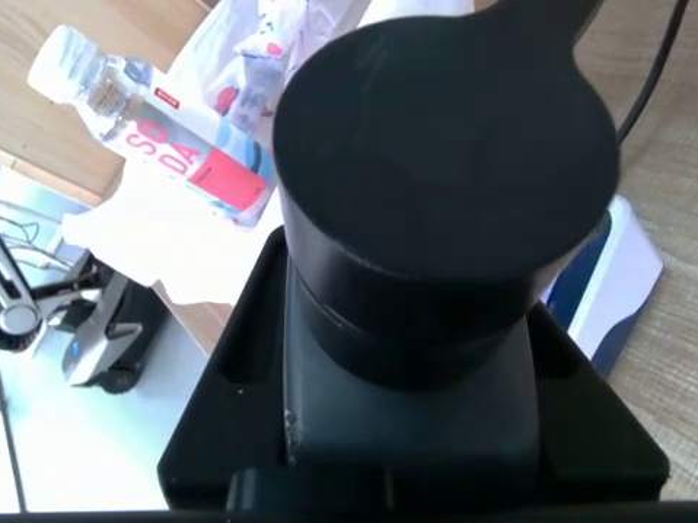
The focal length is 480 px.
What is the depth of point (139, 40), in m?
0.619
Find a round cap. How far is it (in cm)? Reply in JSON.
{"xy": [67, 51], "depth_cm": 24.9}
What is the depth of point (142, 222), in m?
0.348
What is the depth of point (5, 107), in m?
0.575
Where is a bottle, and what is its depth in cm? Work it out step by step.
Position in the image: (162, 130)
Edge pixels: (135, 157), (174, 91)
Apparent size = √((174 − 135)² + (157 − 91)²) = 77 px
Actual size ≈ 4.7 cm
Depth = focal length × actual size / apparent size = 480 × 4.7 / 77 = 29.3 cm
